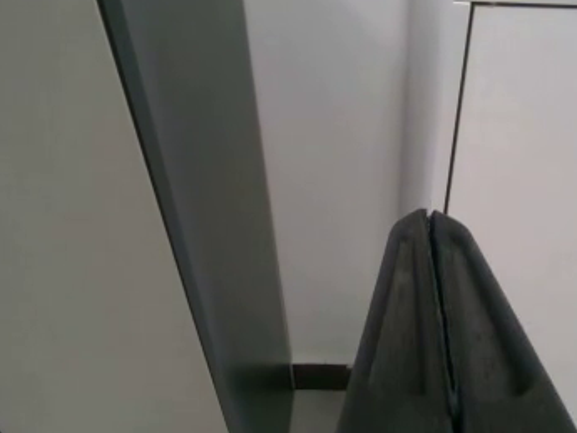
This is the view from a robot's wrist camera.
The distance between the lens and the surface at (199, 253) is 43 cm.
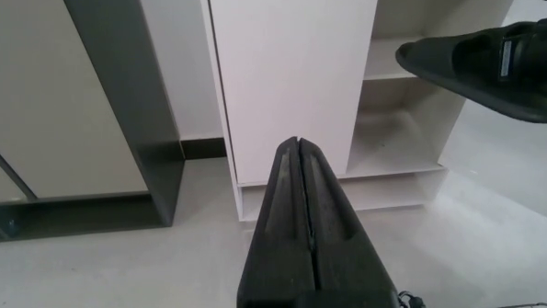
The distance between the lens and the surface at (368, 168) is 63 cm.
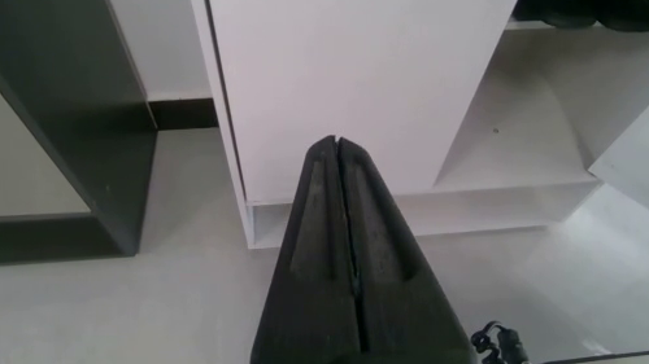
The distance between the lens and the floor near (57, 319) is 54 cm.
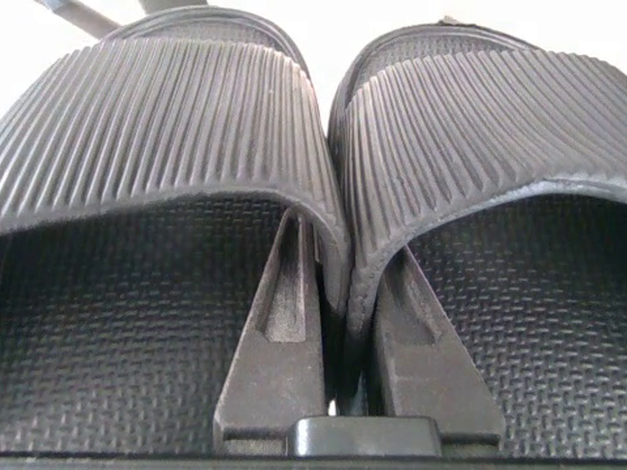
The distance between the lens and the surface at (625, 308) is 11 cm.
